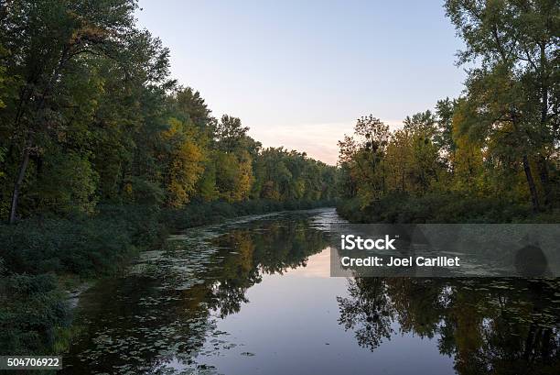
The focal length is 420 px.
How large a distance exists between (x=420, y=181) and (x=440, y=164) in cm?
322

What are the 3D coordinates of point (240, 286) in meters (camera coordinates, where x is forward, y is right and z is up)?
(19.89, -1.88, -4.67)

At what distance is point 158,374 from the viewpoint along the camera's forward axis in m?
9.54

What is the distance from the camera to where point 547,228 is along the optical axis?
21.6 m

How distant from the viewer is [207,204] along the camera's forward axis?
61.7 metres

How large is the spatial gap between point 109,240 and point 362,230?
100 feet

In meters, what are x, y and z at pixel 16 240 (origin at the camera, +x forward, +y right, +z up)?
(16.72, -10.45, -2.11)

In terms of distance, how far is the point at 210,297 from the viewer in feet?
56.6

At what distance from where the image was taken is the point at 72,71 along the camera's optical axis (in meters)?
23.1

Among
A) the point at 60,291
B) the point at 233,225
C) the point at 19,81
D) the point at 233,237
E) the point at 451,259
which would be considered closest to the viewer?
the point at 60,291

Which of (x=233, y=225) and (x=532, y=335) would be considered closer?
(x=532, y=335)

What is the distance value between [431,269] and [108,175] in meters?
27.4

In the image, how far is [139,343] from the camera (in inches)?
452

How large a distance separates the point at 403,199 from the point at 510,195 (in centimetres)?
1607

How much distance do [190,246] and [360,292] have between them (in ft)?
56.2

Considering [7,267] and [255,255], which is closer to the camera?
[7,267]

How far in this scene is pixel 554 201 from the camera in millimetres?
25766

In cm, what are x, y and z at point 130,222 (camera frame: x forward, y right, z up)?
(3141, -1116, -259)

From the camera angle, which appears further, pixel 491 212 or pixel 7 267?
pixel 491 212

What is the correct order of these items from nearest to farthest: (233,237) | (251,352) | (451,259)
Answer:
(251,352)
(451,259)
(233,237)

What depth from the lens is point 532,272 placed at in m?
20.6

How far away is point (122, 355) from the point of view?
10625 mm

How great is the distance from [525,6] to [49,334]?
3225 cm
